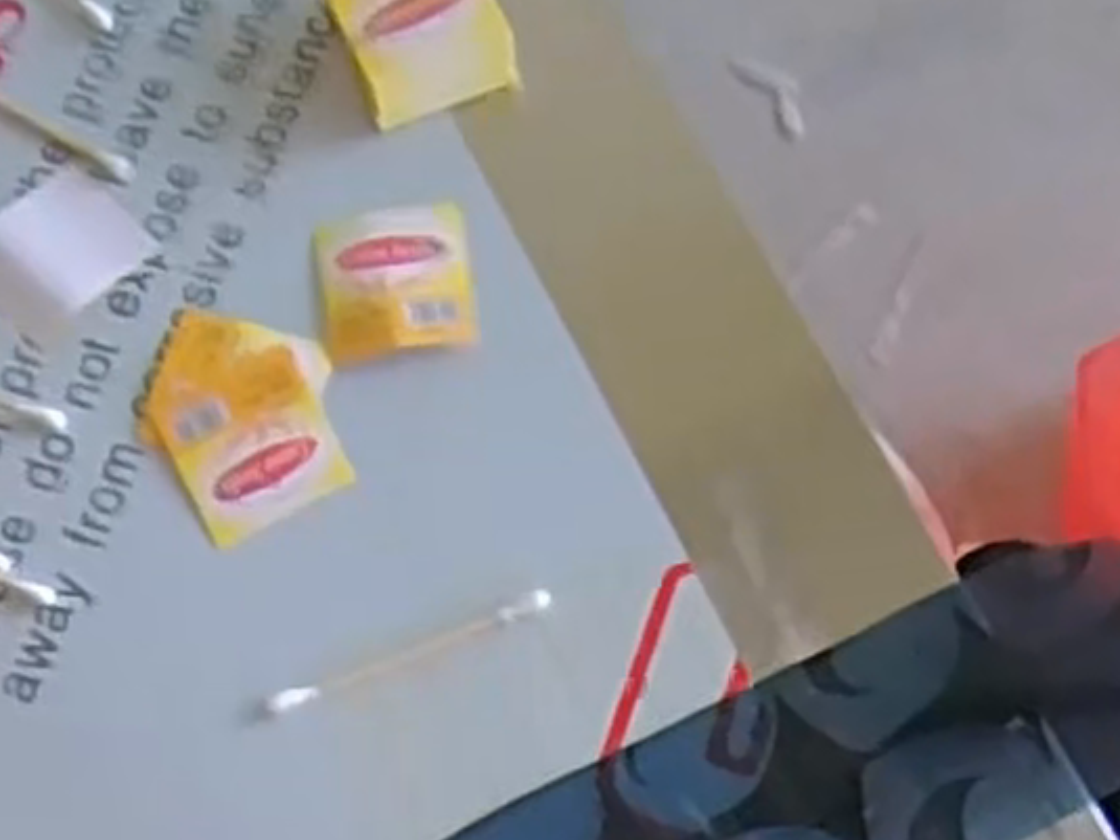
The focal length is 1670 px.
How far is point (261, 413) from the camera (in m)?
0.430
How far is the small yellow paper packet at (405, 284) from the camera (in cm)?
43.9
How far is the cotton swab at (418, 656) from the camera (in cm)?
40.8
